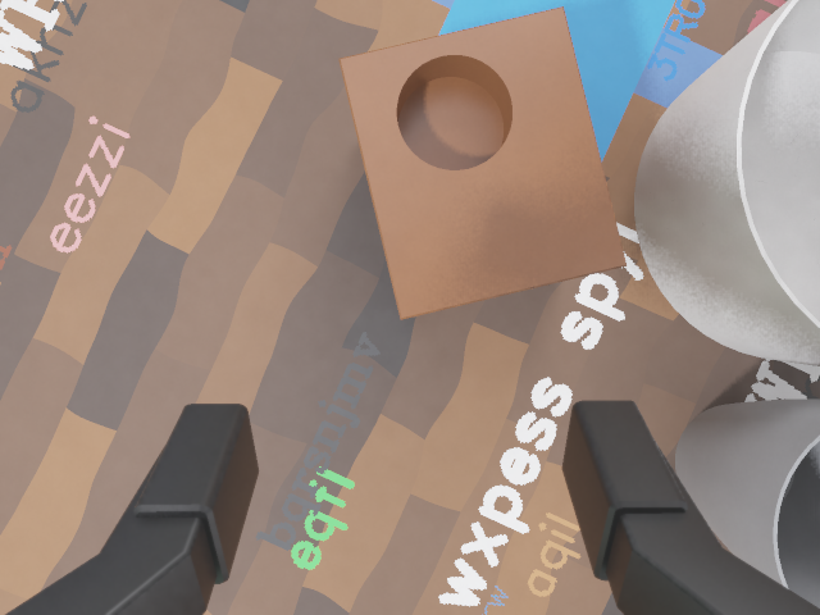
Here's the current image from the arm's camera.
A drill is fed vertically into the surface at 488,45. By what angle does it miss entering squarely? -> about 0 deg
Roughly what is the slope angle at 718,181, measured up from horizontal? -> about 90 deg
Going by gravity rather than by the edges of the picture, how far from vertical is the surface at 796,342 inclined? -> about 0 deg
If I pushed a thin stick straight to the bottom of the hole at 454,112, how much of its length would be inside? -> about 1.6 cm
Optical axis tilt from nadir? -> about 1 deg
